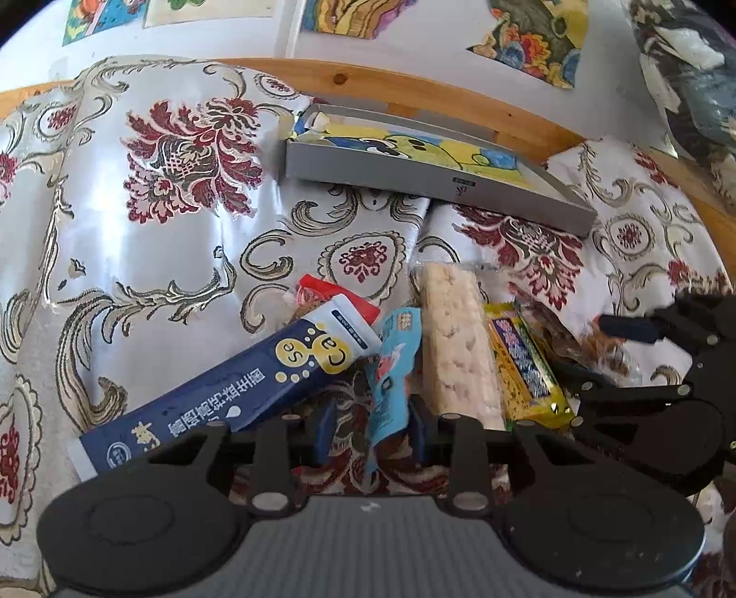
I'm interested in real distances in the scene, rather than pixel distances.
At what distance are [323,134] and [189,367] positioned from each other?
38.3 centimetres

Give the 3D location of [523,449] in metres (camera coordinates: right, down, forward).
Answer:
(0.040, 0.034, 0.079)

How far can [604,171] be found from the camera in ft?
1.28

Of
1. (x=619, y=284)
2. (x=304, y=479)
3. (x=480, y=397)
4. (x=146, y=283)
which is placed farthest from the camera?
(x=619, y=284)

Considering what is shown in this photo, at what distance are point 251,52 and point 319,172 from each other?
0.39 m

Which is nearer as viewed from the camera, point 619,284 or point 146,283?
point 146,283

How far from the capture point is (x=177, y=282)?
196 mm

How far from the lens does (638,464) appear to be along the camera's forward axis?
0.333 feet

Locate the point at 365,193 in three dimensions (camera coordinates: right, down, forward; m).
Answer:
(-0.006, -0.125, 0.325)

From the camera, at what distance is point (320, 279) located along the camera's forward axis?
23.8 cm

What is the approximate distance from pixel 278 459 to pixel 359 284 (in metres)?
0.18

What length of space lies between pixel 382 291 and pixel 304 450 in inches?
6.32

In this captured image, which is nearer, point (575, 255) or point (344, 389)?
point (344, 389)

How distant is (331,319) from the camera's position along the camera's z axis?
0.19 metres

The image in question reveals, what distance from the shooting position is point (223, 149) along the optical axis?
266 mm

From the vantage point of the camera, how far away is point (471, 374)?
174 millimetres

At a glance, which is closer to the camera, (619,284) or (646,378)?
(646,378)

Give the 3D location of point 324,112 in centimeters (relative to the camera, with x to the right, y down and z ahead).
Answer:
(-7.2, -31.9, 45.4)

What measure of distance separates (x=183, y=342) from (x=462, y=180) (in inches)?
10.72

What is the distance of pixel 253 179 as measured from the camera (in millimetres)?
280

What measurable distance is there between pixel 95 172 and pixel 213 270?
127mm

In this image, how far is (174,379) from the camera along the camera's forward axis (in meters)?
0.16

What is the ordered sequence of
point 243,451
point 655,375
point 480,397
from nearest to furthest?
point 243,451 < point 480,397 < point 655,375
